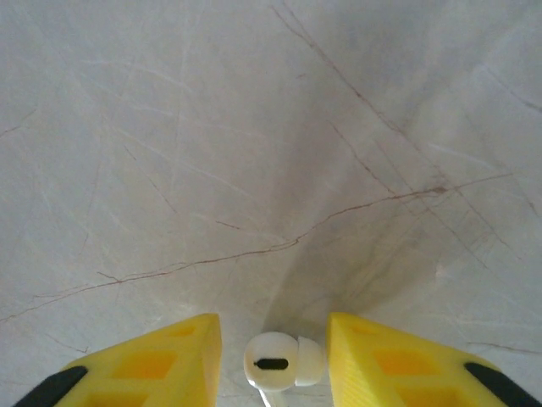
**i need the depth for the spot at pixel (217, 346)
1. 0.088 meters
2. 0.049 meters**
1.

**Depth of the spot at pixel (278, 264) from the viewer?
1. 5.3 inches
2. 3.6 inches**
2.

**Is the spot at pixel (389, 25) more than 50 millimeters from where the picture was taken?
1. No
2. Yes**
2.

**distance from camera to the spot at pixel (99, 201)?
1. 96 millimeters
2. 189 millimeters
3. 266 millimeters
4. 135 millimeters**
1.

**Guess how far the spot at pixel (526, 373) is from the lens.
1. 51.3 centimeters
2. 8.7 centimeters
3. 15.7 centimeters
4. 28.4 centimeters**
2.

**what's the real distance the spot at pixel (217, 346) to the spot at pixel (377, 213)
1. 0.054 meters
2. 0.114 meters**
1.

